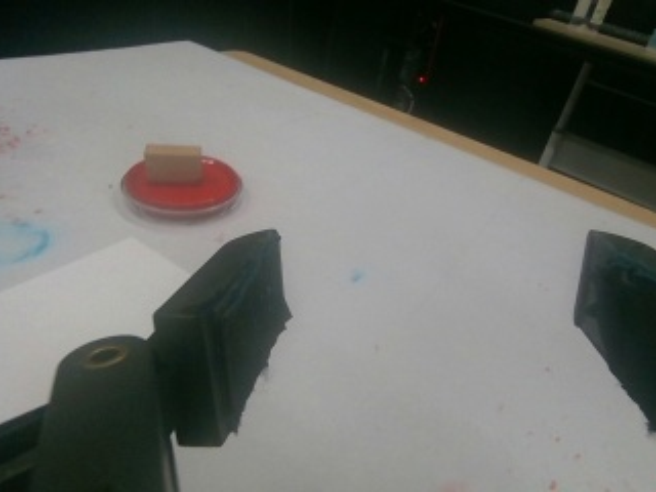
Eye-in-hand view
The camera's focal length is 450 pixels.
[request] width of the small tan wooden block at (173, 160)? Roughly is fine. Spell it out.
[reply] twenty-four millimetres
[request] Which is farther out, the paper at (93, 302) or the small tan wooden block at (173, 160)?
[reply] the small tan wooden block
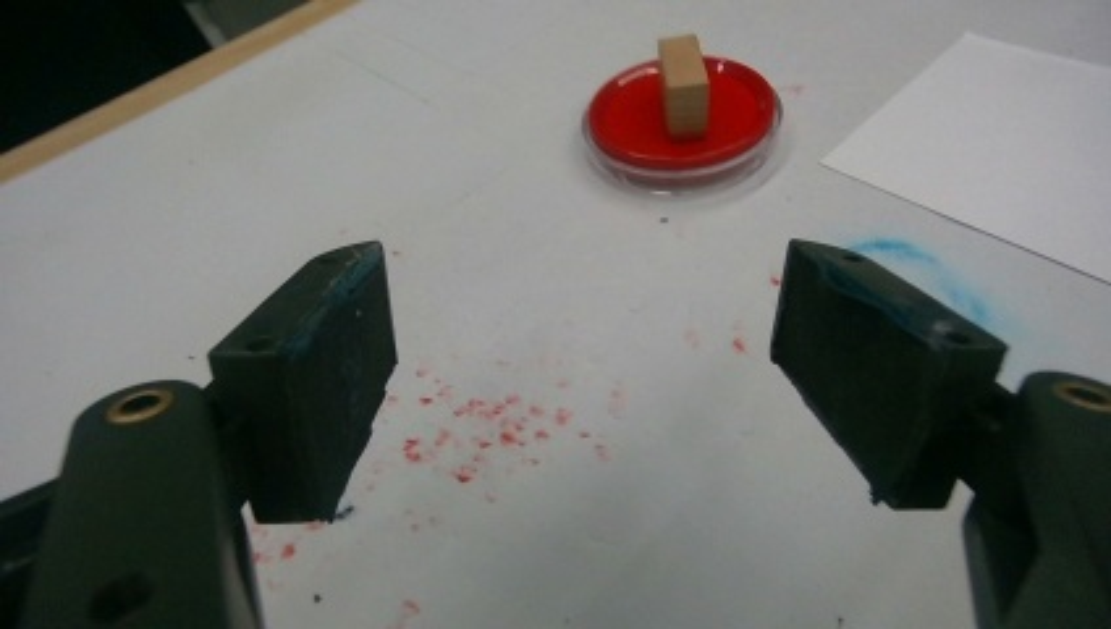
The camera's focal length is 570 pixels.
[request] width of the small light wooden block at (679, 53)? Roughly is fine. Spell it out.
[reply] sixteen millimetres
